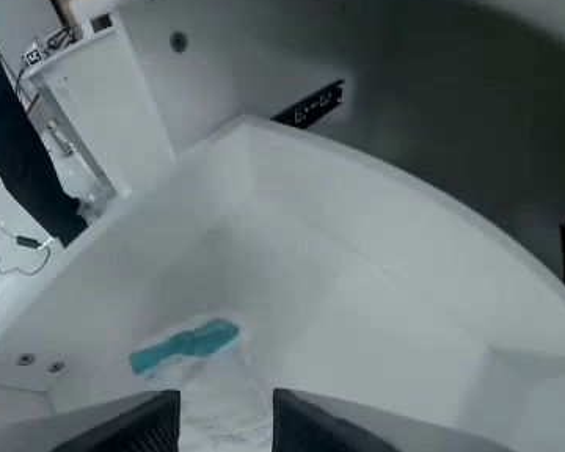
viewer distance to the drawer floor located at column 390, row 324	17 centimeters.
